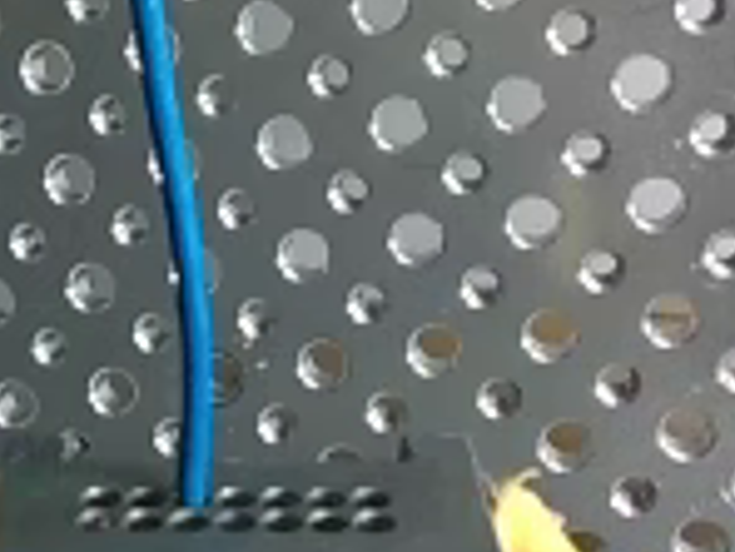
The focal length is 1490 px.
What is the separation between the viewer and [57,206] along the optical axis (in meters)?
0.268

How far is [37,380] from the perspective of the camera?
0.903 ft

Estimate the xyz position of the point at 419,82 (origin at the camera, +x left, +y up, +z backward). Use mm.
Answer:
(-9, 33, -256)

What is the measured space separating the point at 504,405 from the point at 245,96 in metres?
0.071

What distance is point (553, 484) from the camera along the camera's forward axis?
0.268 m

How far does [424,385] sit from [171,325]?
1.85 inches

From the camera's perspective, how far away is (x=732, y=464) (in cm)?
26.3

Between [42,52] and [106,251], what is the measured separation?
0.037 meters

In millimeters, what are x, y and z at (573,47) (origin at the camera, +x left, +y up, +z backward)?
(-34, 37, -253)

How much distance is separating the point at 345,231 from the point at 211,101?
0.108 feet

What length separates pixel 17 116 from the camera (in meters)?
0.265

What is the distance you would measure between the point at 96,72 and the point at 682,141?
3.95 inches

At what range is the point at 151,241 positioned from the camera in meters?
0.267

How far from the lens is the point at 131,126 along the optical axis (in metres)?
0.263

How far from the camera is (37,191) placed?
268 millimetres

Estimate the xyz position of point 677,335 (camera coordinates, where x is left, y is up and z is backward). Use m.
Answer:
(-0.052, -0.010, -0.261)

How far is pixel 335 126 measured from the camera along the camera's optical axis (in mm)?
259

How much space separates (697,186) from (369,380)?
6.4cm
